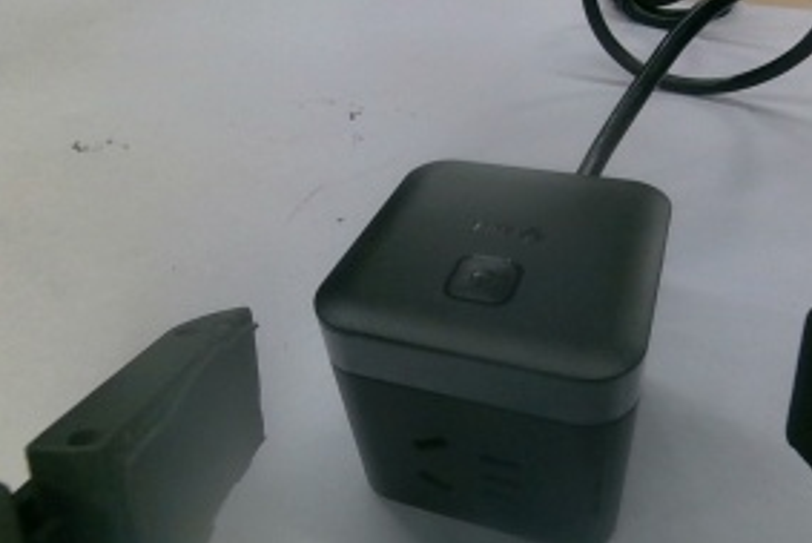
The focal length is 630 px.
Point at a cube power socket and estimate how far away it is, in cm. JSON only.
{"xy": [500, 346], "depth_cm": 10.3}
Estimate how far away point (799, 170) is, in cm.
23.9
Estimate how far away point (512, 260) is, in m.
0.117
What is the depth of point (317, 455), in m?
0.156
